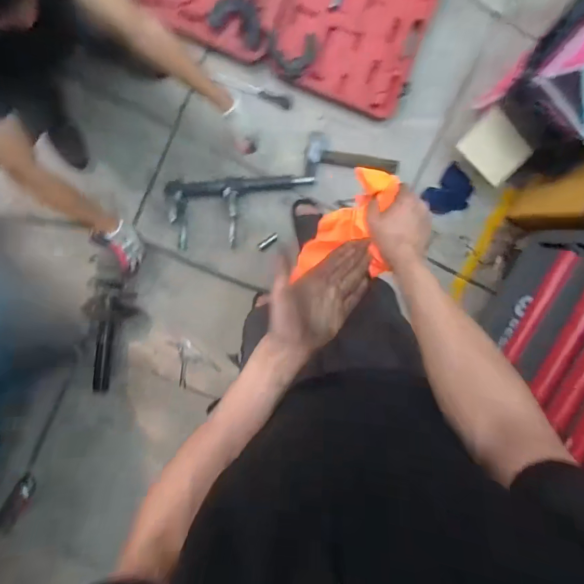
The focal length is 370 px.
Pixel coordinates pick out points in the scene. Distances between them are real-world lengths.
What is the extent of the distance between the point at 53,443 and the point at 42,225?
85.7 cm

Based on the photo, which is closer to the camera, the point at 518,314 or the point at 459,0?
the point at 518,314

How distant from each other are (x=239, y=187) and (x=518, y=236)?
3.177 feet

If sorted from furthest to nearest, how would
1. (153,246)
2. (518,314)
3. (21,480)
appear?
(21,480), (153,246), (518,314)

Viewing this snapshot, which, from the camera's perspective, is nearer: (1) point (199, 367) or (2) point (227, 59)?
(2) point (227, 59)

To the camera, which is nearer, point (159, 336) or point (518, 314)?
point (518, 314)

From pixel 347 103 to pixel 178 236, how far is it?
751 mm

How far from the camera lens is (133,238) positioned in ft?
3.743

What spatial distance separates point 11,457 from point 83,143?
1.197 metres

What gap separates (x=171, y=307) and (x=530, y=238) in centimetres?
125.9

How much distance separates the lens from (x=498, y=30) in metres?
1.392

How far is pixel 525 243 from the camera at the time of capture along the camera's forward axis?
1268 millimetres

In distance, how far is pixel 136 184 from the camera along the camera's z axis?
1350 millimetres

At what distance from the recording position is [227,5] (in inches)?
44.32

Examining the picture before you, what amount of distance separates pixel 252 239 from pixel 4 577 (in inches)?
65.00

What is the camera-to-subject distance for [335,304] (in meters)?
0.450

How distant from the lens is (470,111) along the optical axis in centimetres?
125.7

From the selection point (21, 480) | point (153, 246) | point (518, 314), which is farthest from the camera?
point (21, 480)

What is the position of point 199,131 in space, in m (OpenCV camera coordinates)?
(-0.316, -0.549, 1.281)

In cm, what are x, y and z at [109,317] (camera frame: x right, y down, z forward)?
(-61.0, 8.6, 125.0)

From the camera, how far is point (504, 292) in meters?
1.340

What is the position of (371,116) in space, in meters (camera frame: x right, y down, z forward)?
(0.282, -0.625, 1.330)

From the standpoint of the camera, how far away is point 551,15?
127.9 centimetres
